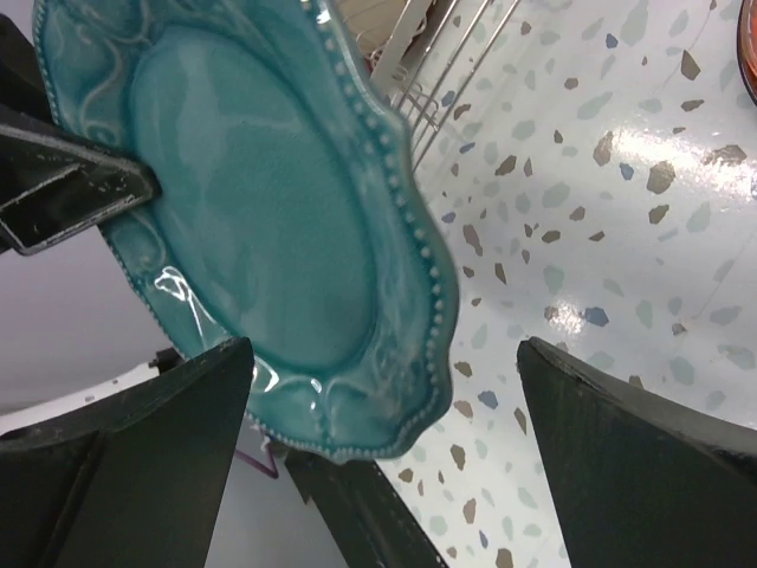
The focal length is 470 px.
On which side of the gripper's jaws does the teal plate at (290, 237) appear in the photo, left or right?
Left
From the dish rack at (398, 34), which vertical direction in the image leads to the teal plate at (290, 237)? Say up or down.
Down
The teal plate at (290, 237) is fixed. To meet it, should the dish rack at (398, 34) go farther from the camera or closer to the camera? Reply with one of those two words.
Closer
